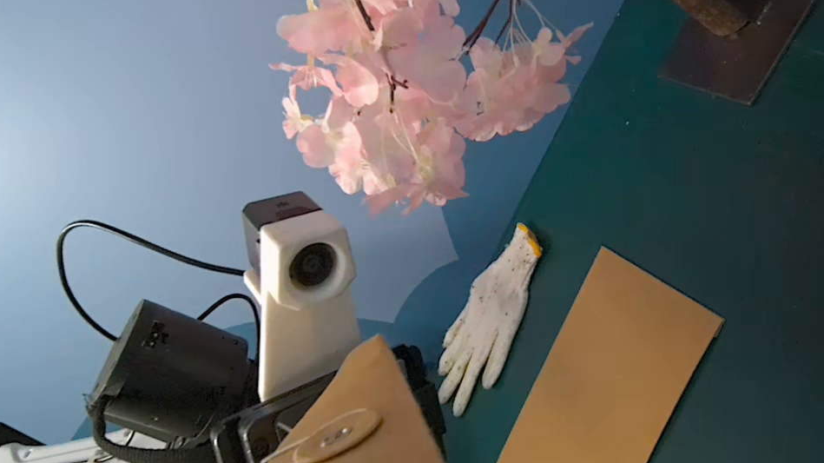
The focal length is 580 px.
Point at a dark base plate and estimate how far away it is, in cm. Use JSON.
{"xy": [711, 63], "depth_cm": 53.2}
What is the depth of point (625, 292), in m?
0.524
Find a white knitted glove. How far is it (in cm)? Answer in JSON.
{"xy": [485, 327], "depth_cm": 71.2}
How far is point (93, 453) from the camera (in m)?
0.434
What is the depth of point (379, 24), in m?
0.295
